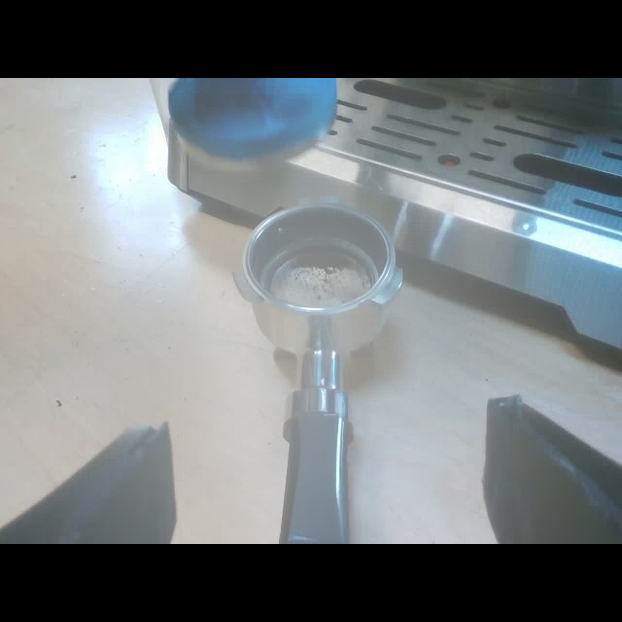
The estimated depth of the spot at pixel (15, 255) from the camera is 0.340 metres.
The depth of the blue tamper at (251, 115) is 0.169 metres.
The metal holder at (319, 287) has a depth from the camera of 0.248 metres.
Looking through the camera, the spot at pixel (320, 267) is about 0.254 metres away.
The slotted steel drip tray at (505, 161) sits 0.287 metres from the camera.
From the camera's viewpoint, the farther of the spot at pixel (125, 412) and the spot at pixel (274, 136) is the spot at pixel (125, 412).
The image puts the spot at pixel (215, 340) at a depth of 0.288 metres.
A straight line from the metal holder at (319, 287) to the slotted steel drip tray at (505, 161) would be 0.116 metres long.
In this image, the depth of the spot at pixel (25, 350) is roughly 0.288 metres.
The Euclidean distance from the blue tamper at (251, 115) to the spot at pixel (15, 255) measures 0.231 metres.
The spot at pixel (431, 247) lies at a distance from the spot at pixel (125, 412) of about 0.158 metres.
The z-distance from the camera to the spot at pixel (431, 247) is 0.280 metres.
